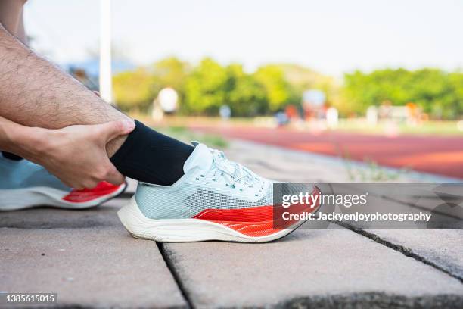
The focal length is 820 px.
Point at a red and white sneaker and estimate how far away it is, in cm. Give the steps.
Pixel: (210, 204)
Edge pixels: (118, 212), (318, 201)
Apparent span = sqrt((318 - 118)^2 + (212 - 201)^2) = 200 px
Physical span ≈ 29.4 cm
Distance = focal length * physical span / apparent span = 820 * 29.4 / 200 = 120.5 cm
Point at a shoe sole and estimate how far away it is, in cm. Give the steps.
Pixel: (187, 228)
Edge pixels: (120, 220), (302, 223)
Apparent span = sqrt((302 - 120)^2 + (223 - 220)^2) = 182 px
Physical span ≈ 26.7 cm
Distance = focal length * physical span / apparent span = 820 * 26.7 / 182 = 120.3 cm
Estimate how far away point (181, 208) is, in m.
1.211
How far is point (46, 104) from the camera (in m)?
1.141
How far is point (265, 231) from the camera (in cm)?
120.0
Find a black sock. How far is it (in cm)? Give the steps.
Pixel: (151, 157)
Edge pixels: (116, 151), (184, 160)
Apparent span = sqrt((184 - 116)^2 + (160 - 151)^2) = 69 px
Physical span ≈ 10.1 cm
Distance = focal length * physical span / apparent span = 820 * 10.1 / 69 = 120.0 cm
